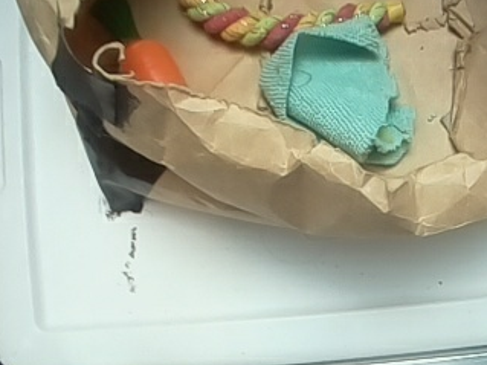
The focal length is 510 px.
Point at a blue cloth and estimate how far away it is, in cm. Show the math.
Position in the image: (328, 81)
Edge pixels: (295, 120), (393, 77)
Span in pixels = √((393 - 295)² + (120 - 77)²) = 107 px
True span ≈ 5.8 cm
Distance from the camera = focal length · true span / span in pixels = 510 · 5.8 / 107 = 27.6 cm
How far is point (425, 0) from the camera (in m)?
0.28
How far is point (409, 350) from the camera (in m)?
0.27
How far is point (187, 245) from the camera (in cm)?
27.6
